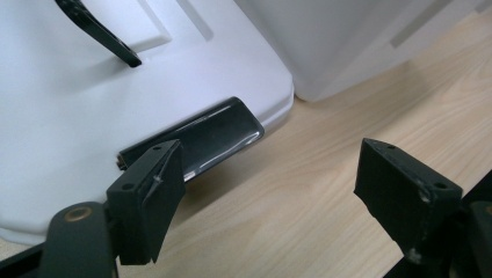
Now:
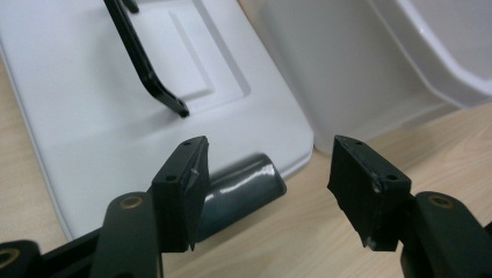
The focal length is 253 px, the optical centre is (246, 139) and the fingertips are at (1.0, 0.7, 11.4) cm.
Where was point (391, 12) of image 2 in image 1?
out of view
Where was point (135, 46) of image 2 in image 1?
out of view
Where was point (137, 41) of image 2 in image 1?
out of view
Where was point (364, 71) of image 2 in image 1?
out of view
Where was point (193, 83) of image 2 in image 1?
[143, 31]
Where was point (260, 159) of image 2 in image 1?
[230, 102]
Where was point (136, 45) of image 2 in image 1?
out of view
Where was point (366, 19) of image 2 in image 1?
out of view
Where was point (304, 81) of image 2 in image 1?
[274, 19]
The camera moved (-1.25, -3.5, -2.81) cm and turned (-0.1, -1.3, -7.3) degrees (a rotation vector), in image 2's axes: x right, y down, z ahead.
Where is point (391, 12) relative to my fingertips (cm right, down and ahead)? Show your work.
Match in image 1: out of view, so can't triangulate
Depth by eye: about 12.0 cm
Right of the camera = (x - centre x) * depth / focal length = (391 - 246) * 12.0 / 253 = 6.9 cm
Down from the camera = (y - centre y) * depth / focal length = (12 - 139) * 12.0 / 253 = -6.0 cm
From the fingertips = (right, down, depth) - fingertips = (6.9, -6.0, 12.0) - (1.0, 0.7, 11.4) = (5.9, -6.7, 0.6) cm
Between the fingers? no
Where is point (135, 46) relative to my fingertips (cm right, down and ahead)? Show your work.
Match in image 1: out of view, so can't triangulate
Depth by eye: about 13.6 cm
Right of the camera = (x - centre x) * depth / focal length = (135 - 246) * 13.6 / 253 = -6.0 cm
Down from the camera = (y - centre y) * depth / focal length = (46 - 139) * 13.6 / 253 = -5.0 cm
From the fingertips = (right, down, depth) - fingertips = (-6.0, -5.0, 13.6) - (1.0, 0.7, 11.4) = (-7.0, -5.7, 2.2) cm
Between the fingers? no
